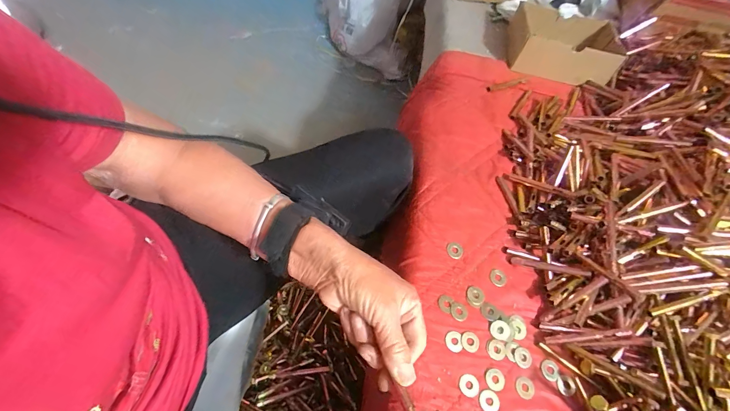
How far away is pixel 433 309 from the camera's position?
1.305 ft

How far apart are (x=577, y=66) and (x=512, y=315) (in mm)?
500

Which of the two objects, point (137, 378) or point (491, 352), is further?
point (491, 352)

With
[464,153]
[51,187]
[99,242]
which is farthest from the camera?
[464,153]

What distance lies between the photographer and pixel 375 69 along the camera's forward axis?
3.850 ft

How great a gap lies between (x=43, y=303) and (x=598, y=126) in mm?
711

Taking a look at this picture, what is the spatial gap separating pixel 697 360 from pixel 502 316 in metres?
0.21

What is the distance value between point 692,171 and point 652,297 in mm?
189

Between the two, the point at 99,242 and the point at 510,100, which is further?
the point at 510,100

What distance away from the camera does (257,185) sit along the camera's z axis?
12.55 inches

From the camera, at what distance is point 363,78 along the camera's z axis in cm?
117.4

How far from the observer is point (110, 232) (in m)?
0.26

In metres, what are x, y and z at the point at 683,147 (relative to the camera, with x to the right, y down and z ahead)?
(0.444, -0.081, 0.472)

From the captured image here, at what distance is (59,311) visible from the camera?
22.0 cm

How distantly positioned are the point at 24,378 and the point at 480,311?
0.40 m

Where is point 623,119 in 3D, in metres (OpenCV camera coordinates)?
(0.421, -0.140, 0.550)

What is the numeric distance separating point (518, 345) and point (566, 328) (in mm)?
60

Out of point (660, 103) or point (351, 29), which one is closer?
point (660, 103)

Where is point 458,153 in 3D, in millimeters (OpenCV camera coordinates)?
(142, -79, 512)

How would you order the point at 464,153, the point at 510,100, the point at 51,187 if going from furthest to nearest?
the point at 510,100, the point at 464,153, the point at 51,187

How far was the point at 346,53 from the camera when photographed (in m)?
1.20

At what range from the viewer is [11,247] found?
0.20m

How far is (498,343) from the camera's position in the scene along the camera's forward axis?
39.2 cm
